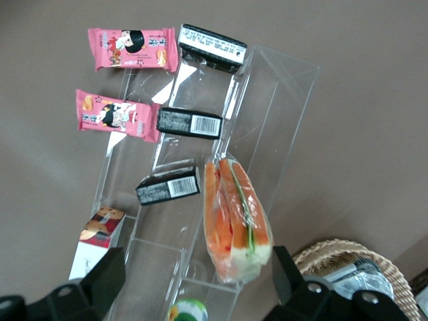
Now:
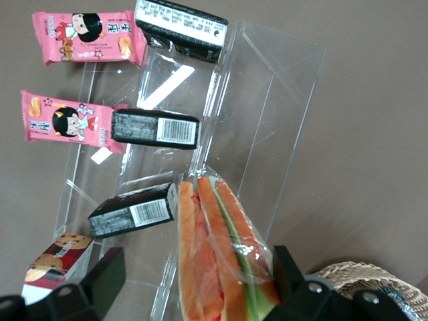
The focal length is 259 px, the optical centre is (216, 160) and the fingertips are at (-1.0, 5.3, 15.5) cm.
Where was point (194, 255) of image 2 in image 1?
[214, 209]
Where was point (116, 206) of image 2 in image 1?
[156, 181]
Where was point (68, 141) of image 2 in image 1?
[111, 131]
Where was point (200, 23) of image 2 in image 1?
[226, 45]
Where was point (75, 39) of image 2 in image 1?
[122, 50]
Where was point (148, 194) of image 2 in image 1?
[180, 173]
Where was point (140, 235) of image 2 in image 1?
[161, 212]
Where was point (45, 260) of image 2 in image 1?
[93, 224]
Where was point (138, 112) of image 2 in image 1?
[177, 110]
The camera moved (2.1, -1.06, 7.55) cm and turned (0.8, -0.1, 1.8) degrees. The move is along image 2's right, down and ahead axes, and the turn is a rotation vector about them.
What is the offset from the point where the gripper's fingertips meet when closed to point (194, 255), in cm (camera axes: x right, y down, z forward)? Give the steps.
Match in image 1: (214, 209)
Lens distortion: small
Corrected for the turn = (214, 209) rotated by (-0.8, 0.1, -1.8) degrees = (216, 213)
Parallax in y = 213 - 255 = -42 px
Pixels from centre = 213 - 160 = 53 px
Depth = (focal length × move down - pixels from centre × move ahead) / parallax = (259 × (-1.06) - 53 × 7.55) / (-42) = (-274.54 - 400.15) / (-42) = -674.69 / (-42) = 16.1 cm
Right of the camera = (x - centre x) × depth / focal length = (194 - 216) × 16.1 / 259 = -1.4 cm
Down from the camera = (y - centre y) × depth / focal length = (255 - 160) × 16.1 / 259 = 5.9 cm
From the fingertips = (right, down, depth) - fingertips = (-1.4, 5.9, 16.1) - (-1.0, 5.3, 15.5) = (-0.4, 0.6, 0.6) cm
Between the fingers? maybe
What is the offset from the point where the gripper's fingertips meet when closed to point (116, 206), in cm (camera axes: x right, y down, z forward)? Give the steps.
Match in image 1: (156, 181)
Lens distortion: small
Corrected for the turn = (156, 181) rotated by (-0.8, 0.1, -1.8) degrees = (157, 187)
Parallax in x = 157 - 116 = 41 px
Pixels from centre = 157 - 216 = -59 px
Depth = (focal length × move right - pixels from centre × move ahead) / parallax = (259 × 2.1 - (-59) × 7.55) / 41 = (543.9 - (-445.45)) / 41 = 989.35 / 41 = 24.1 cm
Right of the camera = (x - centre x) × depth / focal length = (116 - 216) × 24.1 / 259 = -9.3 cm
Down from the camera = (y - centre y) × depth / focal length = (206 - 160) × 24.1 / 259 = 4.3 cm
From the fingertips = (right, down, depth) - fingertips = (-9.3, 4.3, 24.1) - (-1.0, 5.3, 15.5) = (-8.3, -1.0, 8.6) cm
Between the fingers? no
